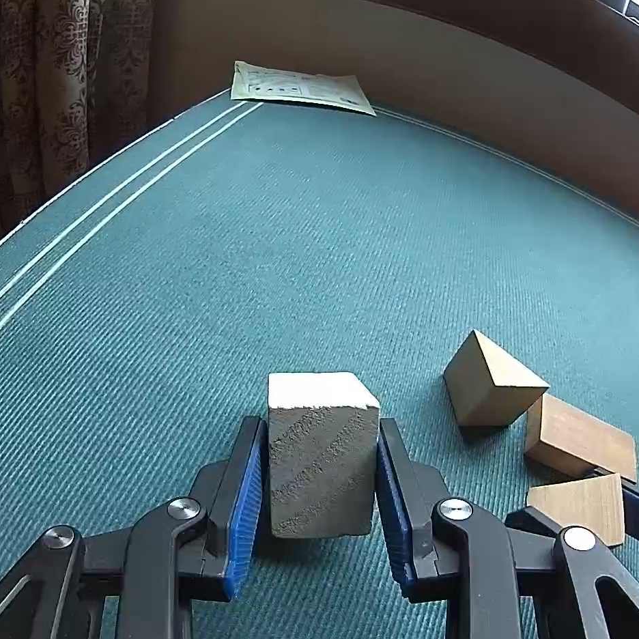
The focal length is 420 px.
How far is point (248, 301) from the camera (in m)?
0.187
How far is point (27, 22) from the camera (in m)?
0.357
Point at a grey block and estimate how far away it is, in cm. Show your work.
Location: (323, 458)
Opposite edges: (268, 455), (375, 455)
Apparent span = 375 - 268 = 107 px
Real span ≈ 2.9 cm
Depth = focal length * real span / apparent span = 420 * 2.9 / 107 = 11.4 cm
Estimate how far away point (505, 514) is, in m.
0.136
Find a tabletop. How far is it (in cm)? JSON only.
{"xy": [179, 280], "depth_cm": 18.7}
